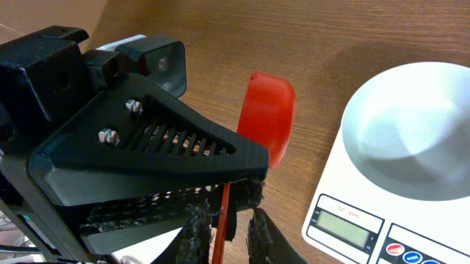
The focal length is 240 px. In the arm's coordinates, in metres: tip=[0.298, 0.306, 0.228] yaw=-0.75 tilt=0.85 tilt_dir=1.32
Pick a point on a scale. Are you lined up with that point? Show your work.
Scale: pixel (389, 213)
Going straight down, the gripper lands at: (321, 209)
Offset right in the picture ≈ 0.066 m
Offset up in the picture ≈ -0.004 m
Picture right, in the arm's axes = (cos(yaw), sin(yaw)) = (cos(-0.75), sin(-0.75)) = (0.732, -0.682)
Picture up, in the arm's axes = (-sin(yaw), cos(yaw)) = (0.682, 0.732)
Move = offset right × picture right + offset up × picture up = 0.066 × (0.732, -0.682) + (-0.004) × (0.682, 0.732) = (0.046, -0.048) m
New position = tip + move = (0.298, 0.306) + (0.046, -0.048) = (0.344, 0.258) m
Distance to move = √(0.046² + (-0.048)²) = 0.066 m
Lined up (within 0.02 m)? 0.066 ≥ 0.02, so no
